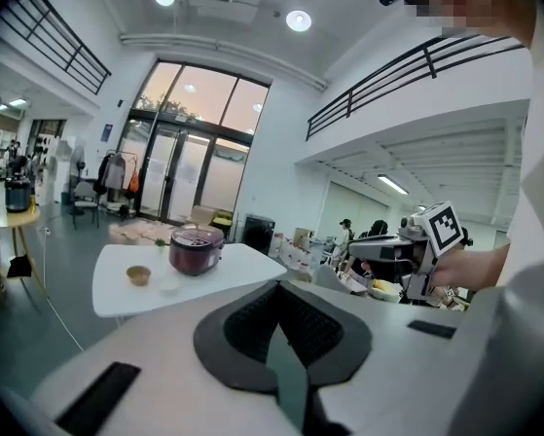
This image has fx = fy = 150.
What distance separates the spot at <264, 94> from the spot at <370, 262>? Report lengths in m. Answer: 4.924
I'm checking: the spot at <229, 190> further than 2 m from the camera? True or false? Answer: True.
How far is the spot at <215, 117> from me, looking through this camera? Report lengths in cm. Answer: 328.5
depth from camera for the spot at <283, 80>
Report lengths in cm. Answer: 322.4
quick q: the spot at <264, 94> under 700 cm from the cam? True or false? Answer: True.
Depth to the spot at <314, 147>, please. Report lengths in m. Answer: 2.937
